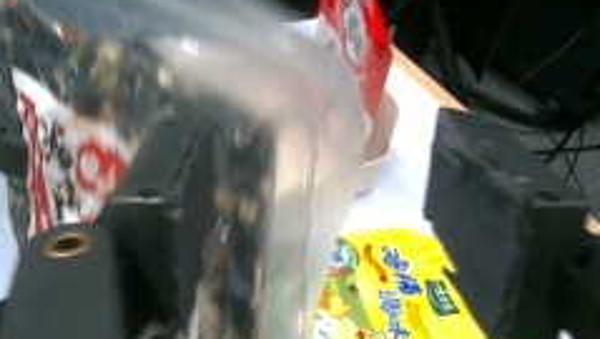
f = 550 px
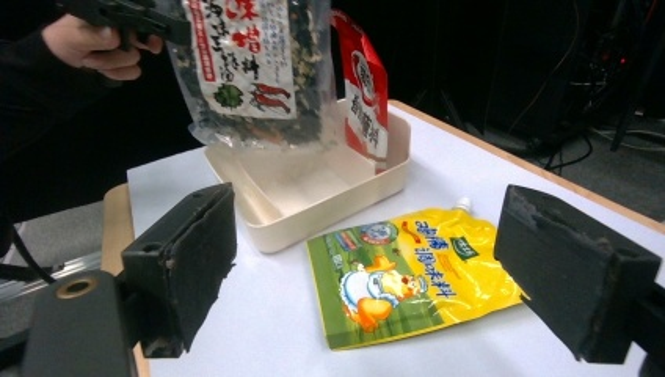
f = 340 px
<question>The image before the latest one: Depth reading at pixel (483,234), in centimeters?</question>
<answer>8.1 centimetres</answer>
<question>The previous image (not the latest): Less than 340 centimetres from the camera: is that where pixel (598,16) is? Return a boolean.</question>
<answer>True</answer>
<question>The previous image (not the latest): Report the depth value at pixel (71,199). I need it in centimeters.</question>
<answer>19.2 centimetres</answer>
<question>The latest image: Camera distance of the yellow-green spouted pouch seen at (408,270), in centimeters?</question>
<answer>32.2 centimetres</answer>
